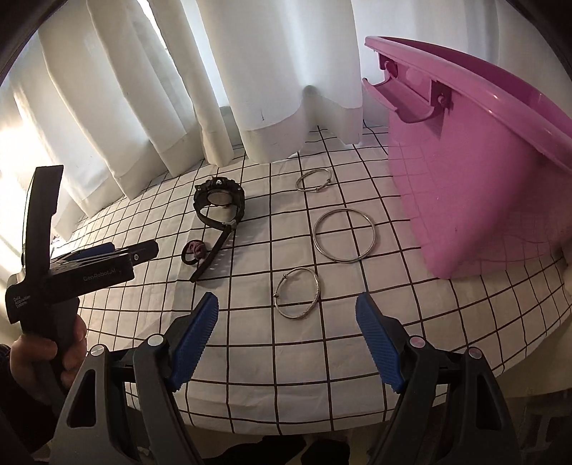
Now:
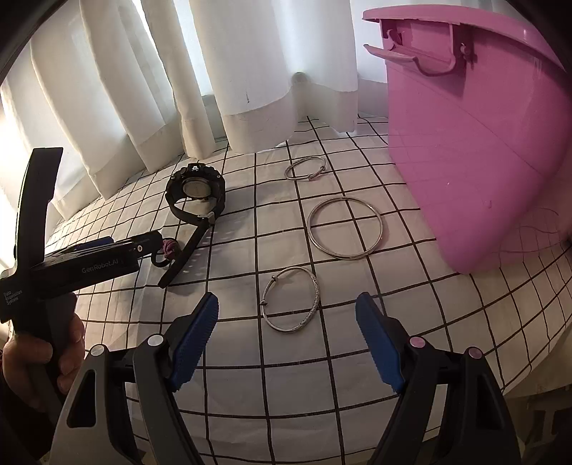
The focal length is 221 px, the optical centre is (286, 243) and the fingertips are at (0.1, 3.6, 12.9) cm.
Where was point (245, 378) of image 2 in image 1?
[259, 354]
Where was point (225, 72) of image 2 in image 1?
[242, 94]
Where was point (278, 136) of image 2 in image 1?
[290, 148]
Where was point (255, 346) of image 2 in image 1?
[268, 329]
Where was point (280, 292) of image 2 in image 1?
[289, 287]
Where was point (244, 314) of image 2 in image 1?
[260, 304]
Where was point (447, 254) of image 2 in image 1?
[429, 261]
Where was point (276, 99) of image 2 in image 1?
[288, 116]
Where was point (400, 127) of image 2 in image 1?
[400, 139]
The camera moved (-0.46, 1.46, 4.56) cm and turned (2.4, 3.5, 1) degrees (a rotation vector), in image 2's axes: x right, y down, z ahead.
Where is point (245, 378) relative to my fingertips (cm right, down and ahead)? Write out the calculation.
Same point in image 1: (259, 354)
Lens distortion: too large to triangulate
Depth by eye: about 13.5 cm
Right of the camera: about -3.0 cm
Down from the camera: about 9.6 cm
From the fingertips = (right, down, depth) - fingertips = (-3.0, 9.6, 13.5) - (0.1, 3.6, 12.9) = (-3.1, 6.0, 0.6) cm
Between the fingers? no
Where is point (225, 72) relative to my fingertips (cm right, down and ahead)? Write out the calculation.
Same point in image 1: (242, 94)
Lens distortion: too large to triangulate
Depth by eye: about 19.2 cm
Right of the camera: about -7.1 cm
Down from the camera: about -19.9 cm
From the fingertips = (right, down, depth) - fingertips = (-7.1, -19.9, 19.2) - (0.1, 3.6, 12.9) = (-7.2, -23.5, 6.3) cm
Between the fingers? no
